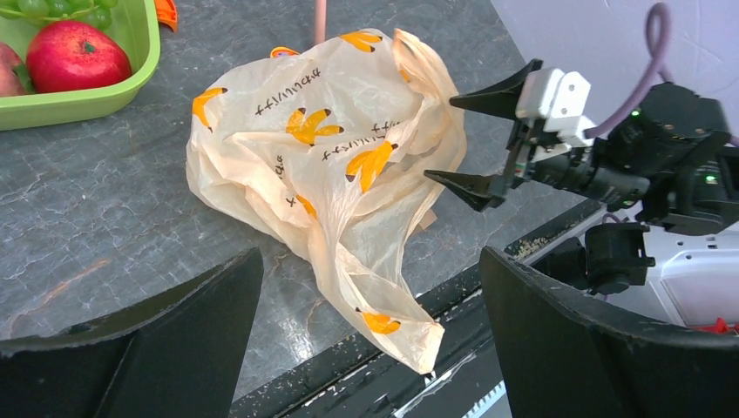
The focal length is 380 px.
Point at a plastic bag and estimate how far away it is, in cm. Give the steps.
Location: (324, 124)
Opposite edges: (187, 173), (431, 204)
Size in pixels = sqrt((431 - 187)^2 + (204 - 173)^2) = 246 px
Actual size: about 25.6 cm
Depth = focal length * actual size / size in pixels = 380 * 25.6 / 246 = 39.5 cm
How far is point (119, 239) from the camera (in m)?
0.35
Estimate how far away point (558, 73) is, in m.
0.28
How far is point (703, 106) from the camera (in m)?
0.29
